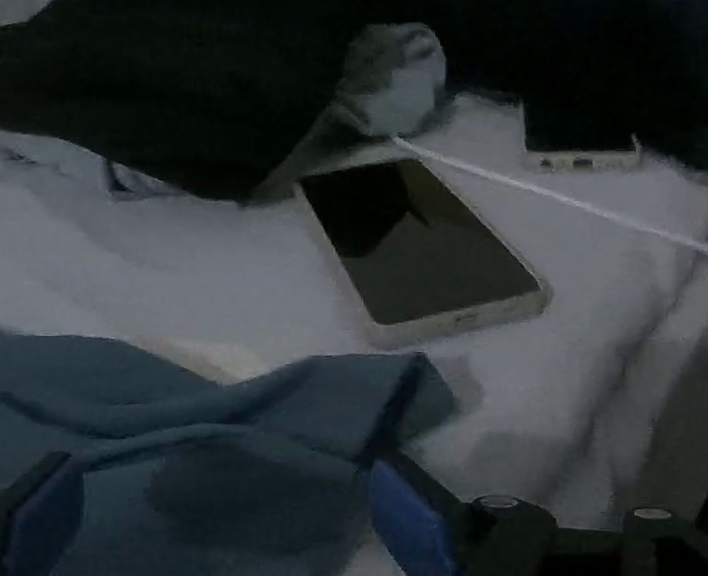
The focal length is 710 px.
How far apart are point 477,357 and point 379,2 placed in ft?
0.88

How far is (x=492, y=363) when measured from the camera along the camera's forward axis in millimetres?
255

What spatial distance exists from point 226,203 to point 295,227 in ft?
0.16

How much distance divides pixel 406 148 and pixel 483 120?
7.4 cm

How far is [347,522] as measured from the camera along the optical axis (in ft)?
0.61

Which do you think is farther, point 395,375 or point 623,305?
point 623,305

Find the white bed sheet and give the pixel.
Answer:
(116, 240)

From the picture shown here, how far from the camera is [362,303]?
0.917 feet

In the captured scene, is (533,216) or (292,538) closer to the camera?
(292,538)

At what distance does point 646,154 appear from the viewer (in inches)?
15.90

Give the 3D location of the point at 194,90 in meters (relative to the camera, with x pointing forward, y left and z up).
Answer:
(0.346, 0.080, 0.103)

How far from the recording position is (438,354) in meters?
0.26

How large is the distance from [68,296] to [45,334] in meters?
0.03

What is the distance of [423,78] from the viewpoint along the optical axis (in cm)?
43.7

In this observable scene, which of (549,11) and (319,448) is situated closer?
(319,448)

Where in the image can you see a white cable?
(593, 208)

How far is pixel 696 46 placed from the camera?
42.2cm

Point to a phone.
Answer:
(430, 249)

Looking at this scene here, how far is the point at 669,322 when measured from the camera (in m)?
0.28

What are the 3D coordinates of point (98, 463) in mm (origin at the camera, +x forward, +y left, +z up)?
(194, 75, -53)
